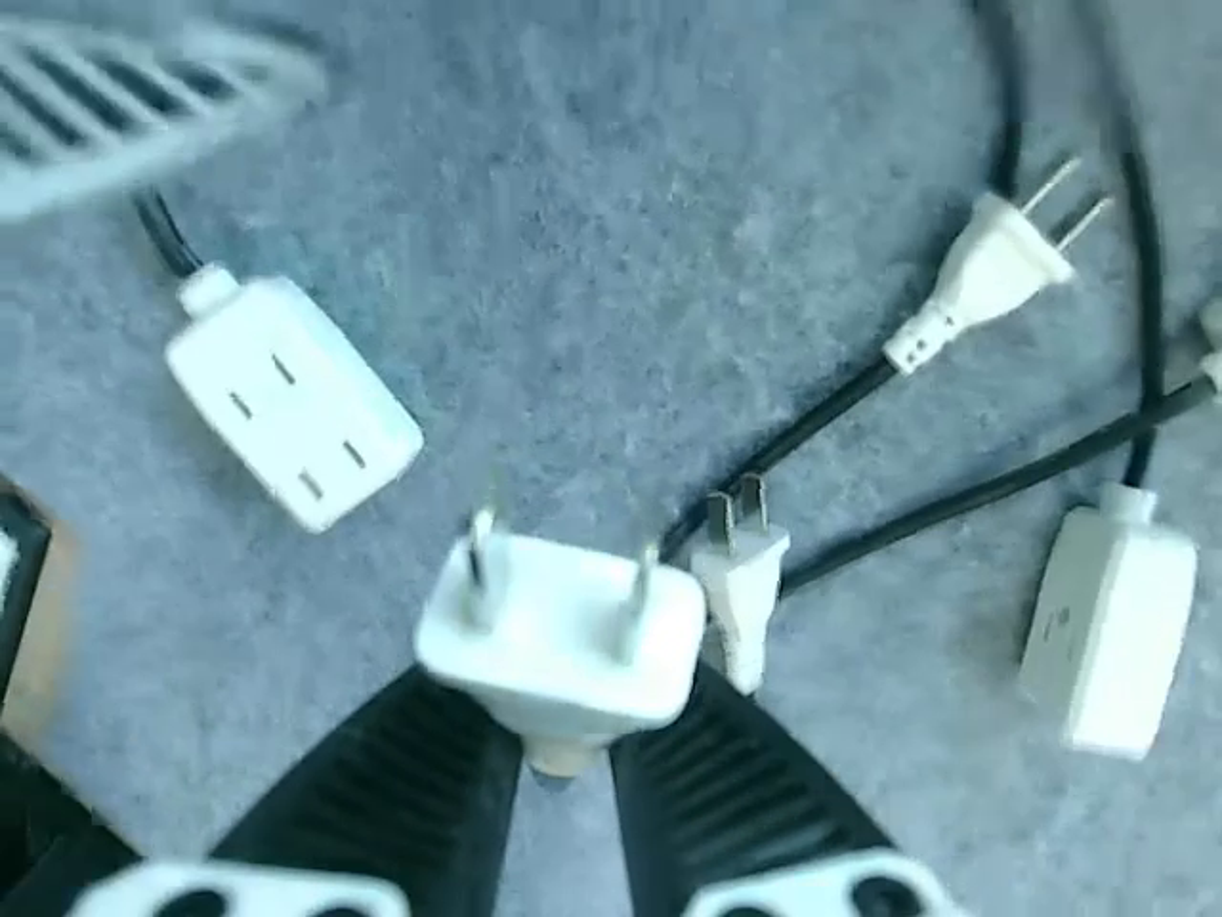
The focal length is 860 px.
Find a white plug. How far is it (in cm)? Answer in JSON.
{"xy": [273, 377], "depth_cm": 17.7}
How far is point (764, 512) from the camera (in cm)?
19.9
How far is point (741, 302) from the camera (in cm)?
19.3
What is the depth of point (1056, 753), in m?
0.228
